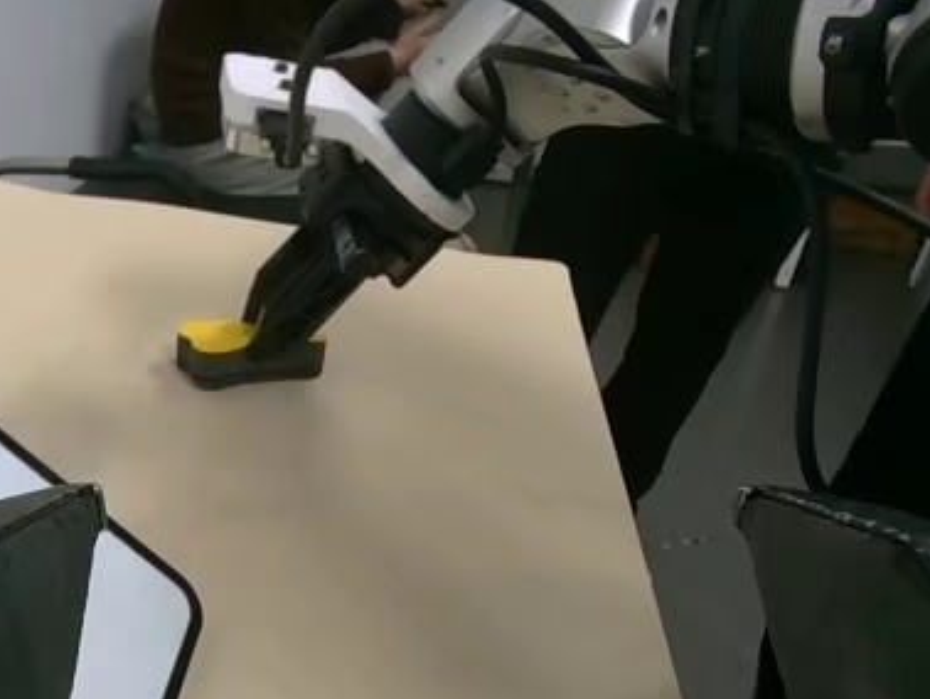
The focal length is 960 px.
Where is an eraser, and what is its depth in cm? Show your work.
Location: (217, 340)
Edges: (178, 355), (323, 355)
Size in the image = 323 - 178 = 145 px
Real size ≈ 6.8 cm
Distance from the camera = focal length * real size / size in the image = 960 * 6.8 / 145 = 45.0 cm
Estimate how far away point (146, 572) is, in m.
0.305
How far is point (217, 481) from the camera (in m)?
0.386
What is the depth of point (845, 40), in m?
0.281
